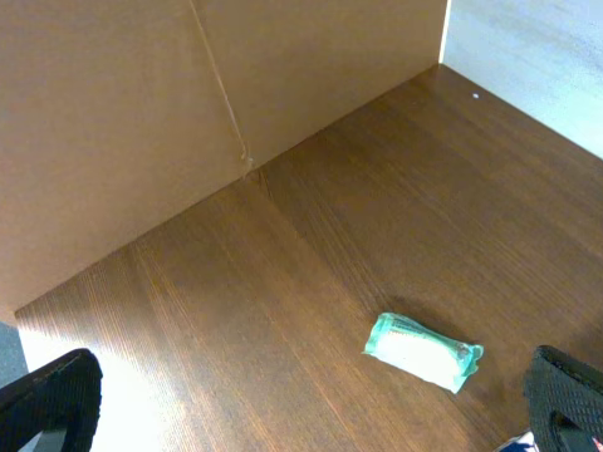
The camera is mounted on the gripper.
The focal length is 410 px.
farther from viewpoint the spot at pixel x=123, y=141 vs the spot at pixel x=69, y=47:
spot at pixel x=123, y=141
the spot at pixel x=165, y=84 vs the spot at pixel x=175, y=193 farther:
spot at pixel x=175, y=193
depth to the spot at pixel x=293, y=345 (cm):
49.5
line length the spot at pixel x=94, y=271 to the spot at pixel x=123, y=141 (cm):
21.1
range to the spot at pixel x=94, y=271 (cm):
60.8
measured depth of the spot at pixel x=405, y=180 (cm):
61.3
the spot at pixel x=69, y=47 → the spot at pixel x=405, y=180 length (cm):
44.7
